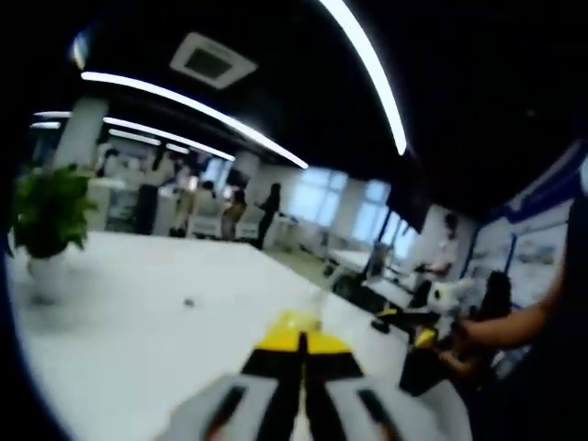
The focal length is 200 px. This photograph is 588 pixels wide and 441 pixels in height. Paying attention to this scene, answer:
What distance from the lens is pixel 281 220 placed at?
14.289ft

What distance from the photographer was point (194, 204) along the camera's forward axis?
7.711 ft

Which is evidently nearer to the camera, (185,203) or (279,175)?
(185,203)

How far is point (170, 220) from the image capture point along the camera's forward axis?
2.576 meters

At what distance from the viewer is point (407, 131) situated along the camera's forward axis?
7.541ft

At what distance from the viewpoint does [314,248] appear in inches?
186.01

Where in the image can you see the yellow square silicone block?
(294, 320)

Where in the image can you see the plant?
(43, 213)

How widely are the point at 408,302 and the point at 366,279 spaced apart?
0.285 m

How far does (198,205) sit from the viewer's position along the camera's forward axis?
2312 mm

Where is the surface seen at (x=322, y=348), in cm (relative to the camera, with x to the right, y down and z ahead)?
(0.9, 5.1, 8.0)

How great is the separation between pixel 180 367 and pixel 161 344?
0.247 feet

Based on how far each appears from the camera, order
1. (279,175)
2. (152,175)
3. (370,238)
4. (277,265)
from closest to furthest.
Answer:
(277,265) < (152,175) < (370,238) < (279,175)

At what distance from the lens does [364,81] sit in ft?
5.884

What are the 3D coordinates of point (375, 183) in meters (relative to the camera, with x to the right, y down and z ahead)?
(1.782, -1.385, 4.404)

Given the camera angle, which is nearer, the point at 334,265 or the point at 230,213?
the point at 334,265

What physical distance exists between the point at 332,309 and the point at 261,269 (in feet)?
1.352

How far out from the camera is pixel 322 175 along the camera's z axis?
5.123 meters

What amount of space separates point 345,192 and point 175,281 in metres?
4.689
